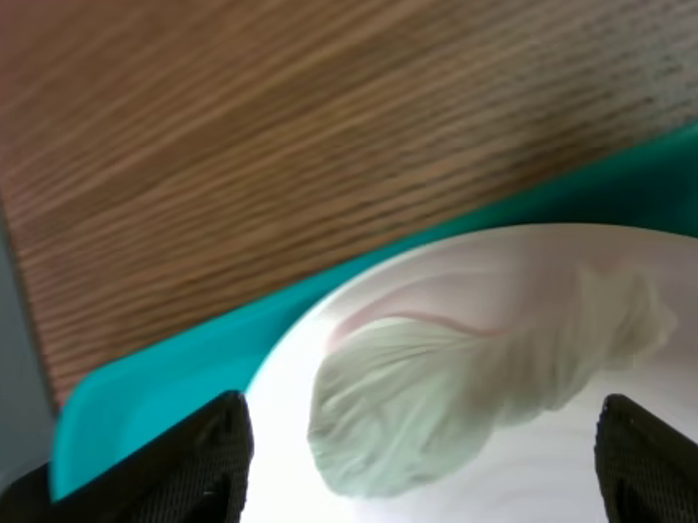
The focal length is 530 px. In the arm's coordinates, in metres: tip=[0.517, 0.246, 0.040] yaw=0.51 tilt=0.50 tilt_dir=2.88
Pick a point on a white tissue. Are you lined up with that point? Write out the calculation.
White tissue: pixel (423, 384)
Spot straight below the gripper: (460, 376)
Error right in the picture: about -0.009 m
Error up in the picture: about -0.003 m
Picture right, in the arm's axes = (cos(yaw), sin(yaw)) = (cos(0.51), sin(0.51)) = (0.873, 0.488)
Picture up, in the arm's axes = (-sin(yaw), cos(yaw)) = (-0.488, 0.873)
Move = error right * picture right + error up * picture up = -0.009 * (0.873, 0.488) + (-0.003) * (-0.488, 0.873) = (-0.006, -0.007) m
Goal = tip + move = (0.517, 0.246) + (-0.006, -0.007) = (0.511, 0.239) m
Distance to move = sqrt((-0.006)^2 + (-0.007)^2) = 0.009 m
Lined up (within 0.02 m)? 0.009 < 0.02, so yes
